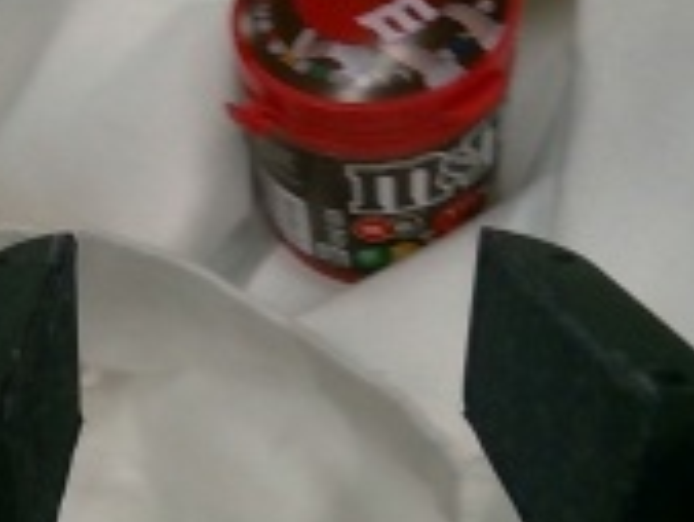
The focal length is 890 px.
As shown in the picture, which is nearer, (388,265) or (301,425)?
(301,425)

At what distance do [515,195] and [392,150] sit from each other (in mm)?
45

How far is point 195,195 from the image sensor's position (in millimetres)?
222

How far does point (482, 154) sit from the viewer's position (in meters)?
0.21

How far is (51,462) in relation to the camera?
84 millimetres

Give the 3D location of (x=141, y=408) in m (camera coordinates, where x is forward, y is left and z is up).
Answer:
(0.170, 0.040, -0.029)

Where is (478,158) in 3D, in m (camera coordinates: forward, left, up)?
(0.214, -0.029, 0.024)

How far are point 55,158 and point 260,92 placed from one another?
0.07m

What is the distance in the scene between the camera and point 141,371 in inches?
6.78

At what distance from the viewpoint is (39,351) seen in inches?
3.19

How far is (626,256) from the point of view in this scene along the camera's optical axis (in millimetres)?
205

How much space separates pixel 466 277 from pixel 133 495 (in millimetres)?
96

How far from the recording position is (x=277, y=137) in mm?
203

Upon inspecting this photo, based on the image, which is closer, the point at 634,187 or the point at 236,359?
the point at 236,359

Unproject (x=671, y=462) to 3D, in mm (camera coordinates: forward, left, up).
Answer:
(76, -25, -16)

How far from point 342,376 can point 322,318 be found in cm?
5.8

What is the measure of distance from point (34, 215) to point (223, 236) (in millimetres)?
49

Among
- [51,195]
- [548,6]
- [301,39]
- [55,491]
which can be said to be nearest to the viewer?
[55,491]

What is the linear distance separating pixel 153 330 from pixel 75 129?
0.294 feet

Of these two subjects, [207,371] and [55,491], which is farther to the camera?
[207,371]

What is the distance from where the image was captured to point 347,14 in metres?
0.20

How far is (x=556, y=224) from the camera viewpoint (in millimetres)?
211

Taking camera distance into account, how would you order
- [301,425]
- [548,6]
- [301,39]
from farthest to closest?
[548,6] > [301,39] > [301,425]
